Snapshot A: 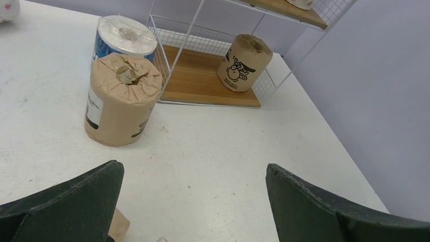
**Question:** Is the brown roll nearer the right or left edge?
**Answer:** left

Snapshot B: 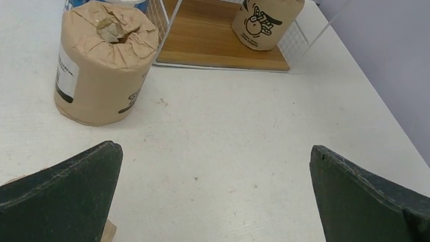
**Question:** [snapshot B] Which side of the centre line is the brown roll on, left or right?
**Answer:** left

